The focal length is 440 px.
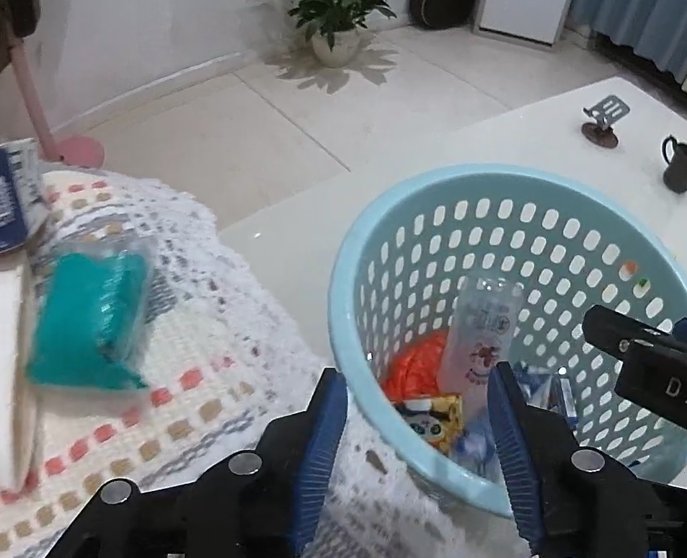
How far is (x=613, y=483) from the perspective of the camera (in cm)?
6.2

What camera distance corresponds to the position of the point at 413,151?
0.749m

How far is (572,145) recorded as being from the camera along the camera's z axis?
2.600 feet

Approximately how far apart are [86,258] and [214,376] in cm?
6.2

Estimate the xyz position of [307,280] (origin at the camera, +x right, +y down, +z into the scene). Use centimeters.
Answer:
(-4.7, 0.1, 57.6)

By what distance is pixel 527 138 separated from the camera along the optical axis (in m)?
0.794

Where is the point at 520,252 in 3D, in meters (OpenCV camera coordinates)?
(0.160, -0.024, 0.380)

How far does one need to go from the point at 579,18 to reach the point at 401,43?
1175mm

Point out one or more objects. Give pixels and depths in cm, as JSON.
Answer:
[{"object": "teal packet", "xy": [91, 322], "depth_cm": 12.8}, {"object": "light blue perforated basket", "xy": [411, 225], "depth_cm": 33.2}]

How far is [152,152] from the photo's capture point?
138.3cm

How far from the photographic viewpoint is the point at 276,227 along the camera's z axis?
0.631 m

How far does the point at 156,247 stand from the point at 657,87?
2743 millimetres

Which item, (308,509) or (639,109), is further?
(639,109)

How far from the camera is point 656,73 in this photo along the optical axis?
1.873 m

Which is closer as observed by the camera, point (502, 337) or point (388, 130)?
point (502, 337)

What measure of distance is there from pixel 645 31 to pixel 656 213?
1.904 meters

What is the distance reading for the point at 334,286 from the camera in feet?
0.848
